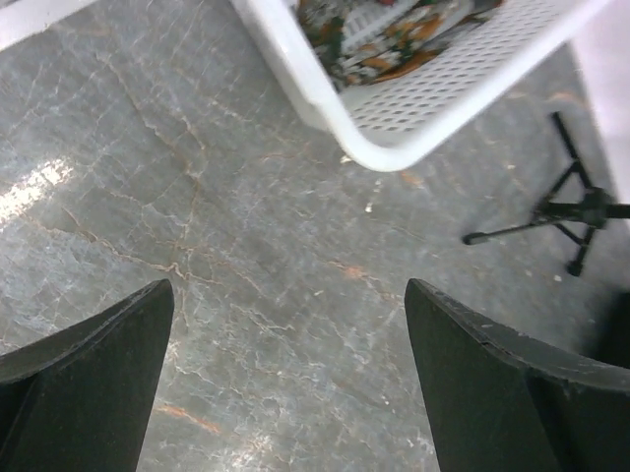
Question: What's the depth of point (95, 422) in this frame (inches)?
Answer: About 3.5 in.

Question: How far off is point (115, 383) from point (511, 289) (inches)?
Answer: About 18.1 in.

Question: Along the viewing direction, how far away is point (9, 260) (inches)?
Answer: About 9.7 in.

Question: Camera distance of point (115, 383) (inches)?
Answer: About 3.9 in.

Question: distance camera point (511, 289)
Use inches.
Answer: About 18.7 in.

